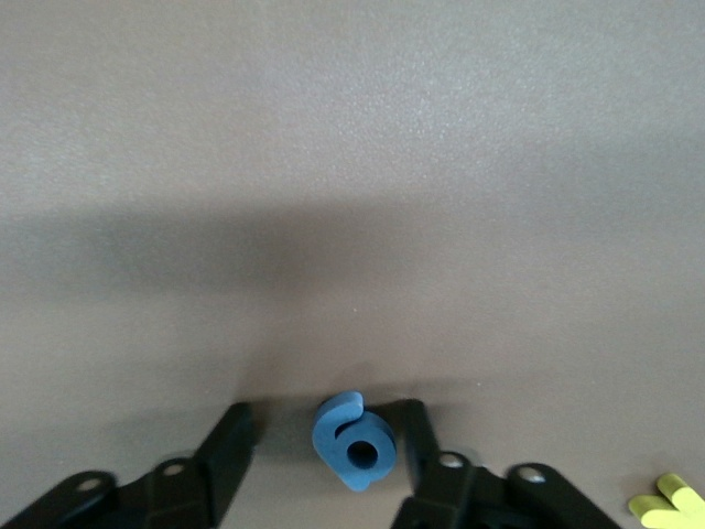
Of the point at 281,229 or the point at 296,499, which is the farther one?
the point at 296,499

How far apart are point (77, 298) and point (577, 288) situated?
0.550 feet

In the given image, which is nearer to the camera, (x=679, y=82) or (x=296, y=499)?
(x=679, y=82)

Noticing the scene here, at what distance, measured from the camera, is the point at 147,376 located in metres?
0.15

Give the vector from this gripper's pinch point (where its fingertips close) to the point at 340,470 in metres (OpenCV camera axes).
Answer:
(0.006, 0.009, -0.020)

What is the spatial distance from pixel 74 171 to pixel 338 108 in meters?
0.09

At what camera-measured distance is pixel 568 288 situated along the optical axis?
14.3 centimetres

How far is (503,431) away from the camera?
154mm

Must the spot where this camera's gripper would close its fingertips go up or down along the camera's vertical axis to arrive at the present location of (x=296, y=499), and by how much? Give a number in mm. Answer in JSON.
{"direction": "down", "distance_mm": 28}

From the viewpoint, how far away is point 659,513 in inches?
6.10

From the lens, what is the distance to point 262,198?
0.14m

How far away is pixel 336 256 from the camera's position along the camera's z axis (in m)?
0.14

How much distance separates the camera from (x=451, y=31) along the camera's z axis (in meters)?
0.12

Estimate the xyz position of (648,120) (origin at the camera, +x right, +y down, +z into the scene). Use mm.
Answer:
(91, -45, 131)

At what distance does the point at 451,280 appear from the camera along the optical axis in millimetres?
142

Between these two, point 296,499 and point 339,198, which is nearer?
point 339,198

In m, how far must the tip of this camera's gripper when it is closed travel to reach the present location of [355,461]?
0.02

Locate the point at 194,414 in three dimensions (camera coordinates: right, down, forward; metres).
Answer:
(-0.057, 0.053, 0.151)

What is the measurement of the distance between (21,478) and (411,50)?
0.662ft

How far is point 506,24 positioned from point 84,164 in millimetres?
135

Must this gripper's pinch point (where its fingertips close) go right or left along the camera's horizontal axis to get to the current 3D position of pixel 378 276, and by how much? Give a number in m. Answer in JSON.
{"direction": "right", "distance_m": 0.019}

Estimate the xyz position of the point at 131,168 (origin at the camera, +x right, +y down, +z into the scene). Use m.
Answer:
(-0.070, -0.031, 0.132)

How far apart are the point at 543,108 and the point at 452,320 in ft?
0.24

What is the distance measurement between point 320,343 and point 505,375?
66 millimetres

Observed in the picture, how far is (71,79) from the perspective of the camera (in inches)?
4.99
